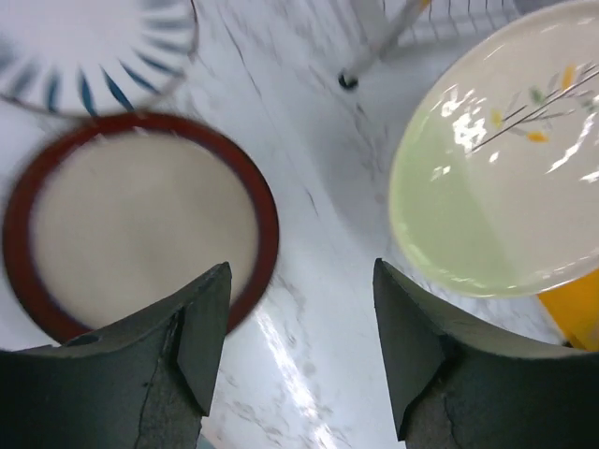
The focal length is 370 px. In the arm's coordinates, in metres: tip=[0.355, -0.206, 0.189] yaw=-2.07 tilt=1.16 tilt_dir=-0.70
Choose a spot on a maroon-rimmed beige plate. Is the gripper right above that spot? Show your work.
Maroon-rimmed beige plate: at (52, 243)
Where the gripper would land: (215, 294)
Gap right in the picture ≈ -0.124 m
Gap up in the picture ≈ 0.036 m
Picture right, in the arm's axes = (cos(yaw), sin(yaw)) = (cos(-2.07), sin(-2.07)) = (-0.479, -0.878)
Picture up, in the arm's axes = (-sin(yaw), cos(yaw)) = (0.878, -0.479)
Move = gap right × picture right + gap up × picture up = -0.124 × (-0.479, -0.878) + 0.036 × (0.878, -0.479) = (0.091, 0.092) m
Target = tip + move = (0.355, -0.206) + (0.091, 0.092) = (0.446, -0.114) m
Length of the move = √(0.091² + 0.092²) = 0.129 m
Lined up (within 0.02 m)? 0.129 ≥ 0.02, so no
